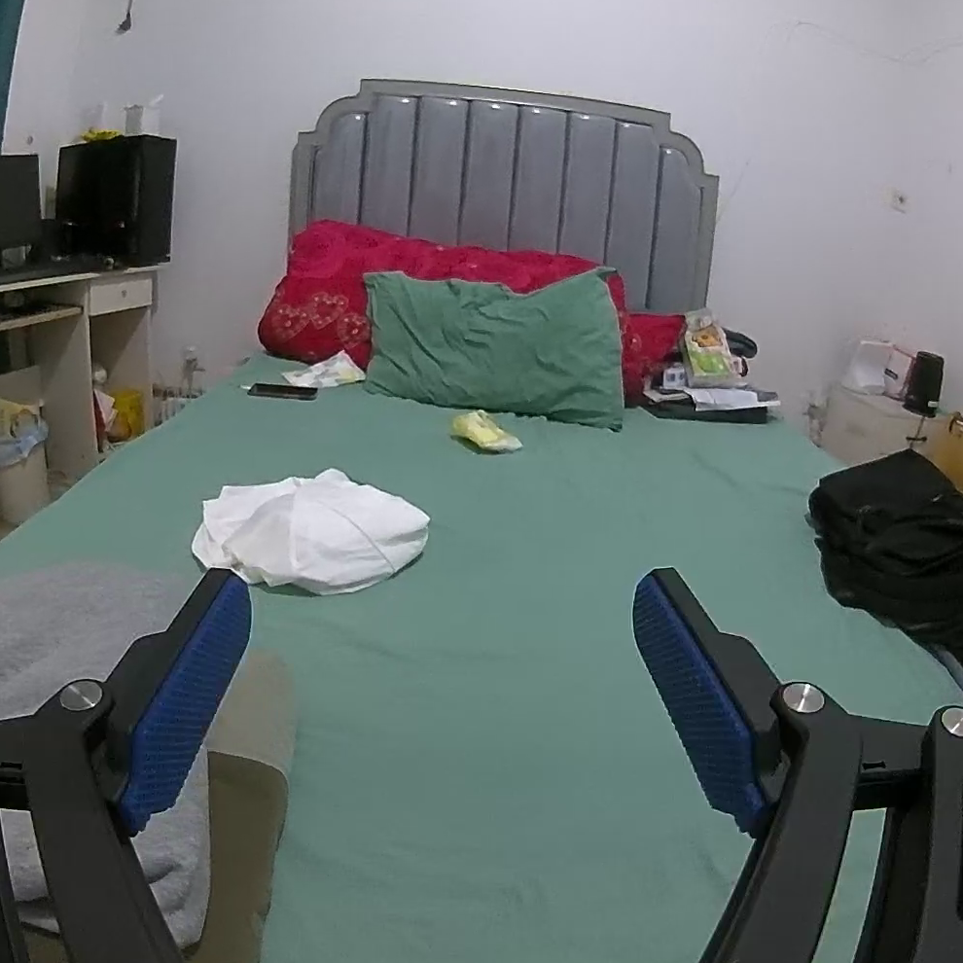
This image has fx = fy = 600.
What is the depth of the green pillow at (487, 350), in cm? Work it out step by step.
True size ≈ 60.0 cm
Edge pixels: (373, 352), (621, 348)
Size in pixels = √((621 - 373)² + (352 - 348)²) = 248 px
Depth = focal length · true size / size in pixels = 600 · 60.0 / 248 = 145.2 cm
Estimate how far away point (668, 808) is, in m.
0.360
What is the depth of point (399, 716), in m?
0.464
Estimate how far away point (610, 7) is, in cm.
176.3
